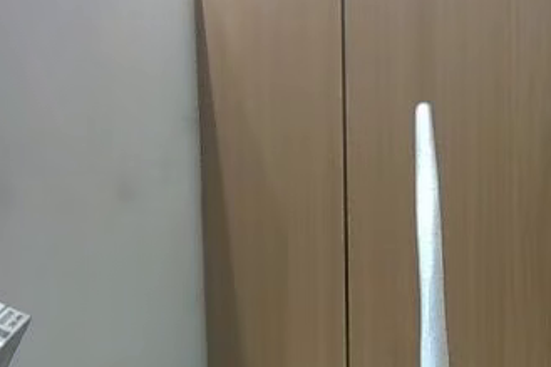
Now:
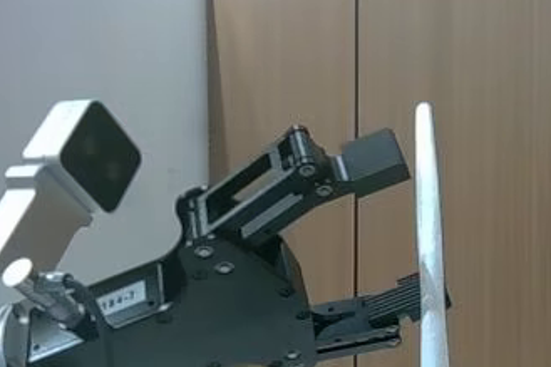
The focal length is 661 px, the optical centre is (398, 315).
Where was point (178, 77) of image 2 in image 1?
[168, 72]
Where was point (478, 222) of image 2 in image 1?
[462, 209]
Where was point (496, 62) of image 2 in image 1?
[477, 57]
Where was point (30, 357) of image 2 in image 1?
moved
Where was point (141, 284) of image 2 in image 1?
moved
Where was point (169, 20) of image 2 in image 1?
[158, 16]
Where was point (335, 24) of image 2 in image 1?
[322, 19]
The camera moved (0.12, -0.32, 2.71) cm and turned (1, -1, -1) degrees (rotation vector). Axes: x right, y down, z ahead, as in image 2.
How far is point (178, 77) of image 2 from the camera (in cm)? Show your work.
Same point in image 1: (168, 72)
Lens distortion: small
Without the rotation = (168, 72) rotated by (-1, 1, 1) degrees = (186, 83)
Parallax in x = 186 − 178 = 8 px, too small to triangulate
Estimated depth ≈ 82.6 cm
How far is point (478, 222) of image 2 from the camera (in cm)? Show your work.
Same point in image 1: (462, 209)
Lens distortion: small
Without the rotation = (462, 209) rotated by (-1, 1, 1) degrees = (475, 222)
Parallax in x = 475 − 478 = -3 px, too small to triangulate
Estimated depth ≈ 50.0 cm
